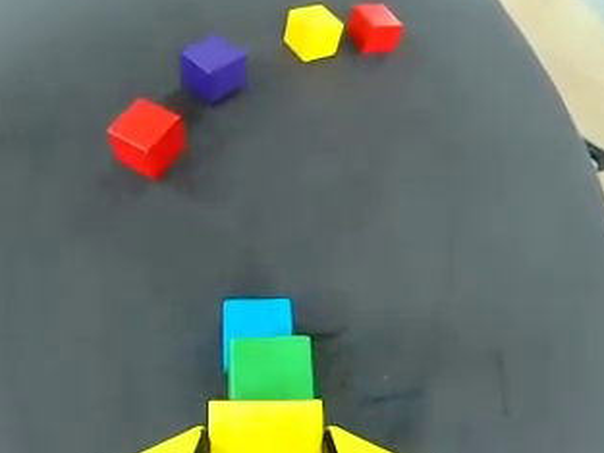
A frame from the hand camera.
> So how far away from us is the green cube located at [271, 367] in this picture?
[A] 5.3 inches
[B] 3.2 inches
[A] 5.3 inches
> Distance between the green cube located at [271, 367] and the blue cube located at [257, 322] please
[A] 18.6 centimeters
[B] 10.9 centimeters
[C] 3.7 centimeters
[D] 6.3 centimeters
[C] 3.7 centimeters
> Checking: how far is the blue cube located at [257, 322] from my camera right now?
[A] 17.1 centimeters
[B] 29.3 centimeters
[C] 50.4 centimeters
[A] 17.1 centimeters
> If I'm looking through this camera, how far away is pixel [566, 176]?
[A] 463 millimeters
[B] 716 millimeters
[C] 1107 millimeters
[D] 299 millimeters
[D] 299 millimeters
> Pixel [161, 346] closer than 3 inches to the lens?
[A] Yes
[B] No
[B] No
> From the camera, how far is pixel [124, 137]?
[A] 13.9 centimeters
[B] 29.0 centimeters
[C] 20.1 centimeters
[C] 20.1 centimeters
